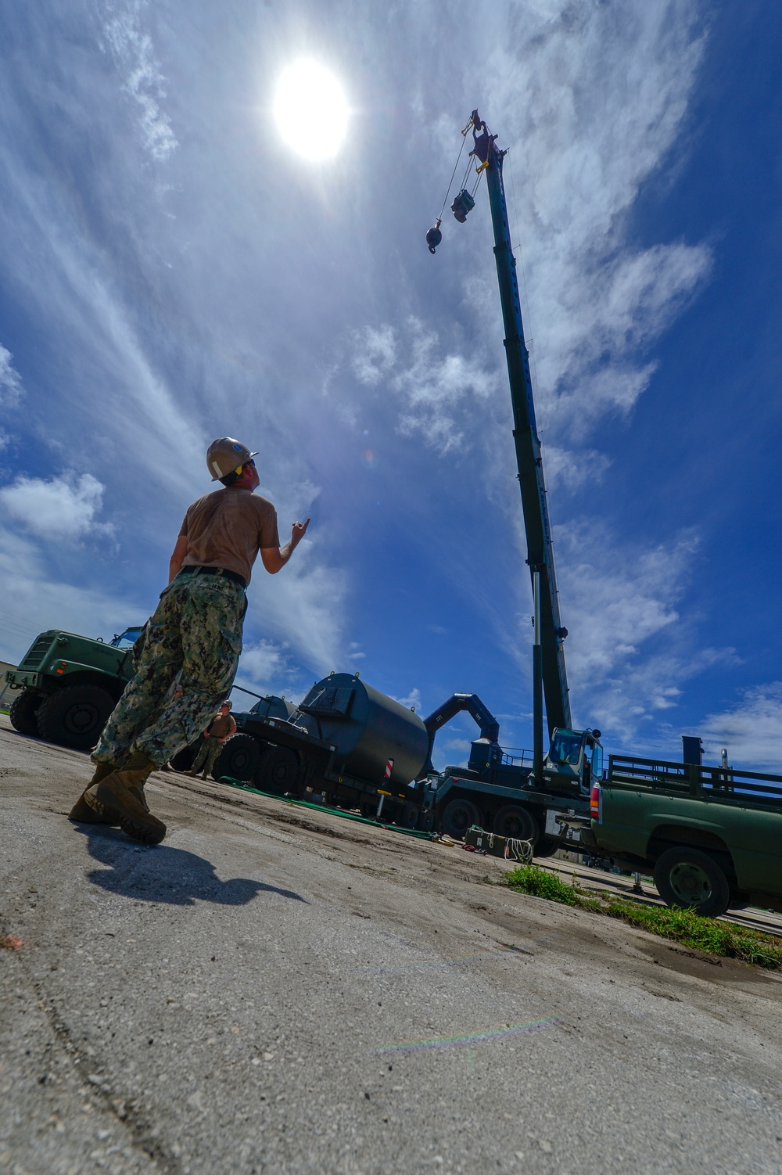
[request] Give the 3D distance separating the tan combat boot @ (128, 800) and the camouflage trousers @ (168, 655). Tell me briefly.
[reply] approx 0.66 metres
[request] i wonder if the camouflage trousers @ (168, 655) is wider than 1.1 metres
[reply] Nope.
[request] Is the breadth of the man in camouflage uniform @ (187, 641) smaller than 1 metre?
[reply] Yep.
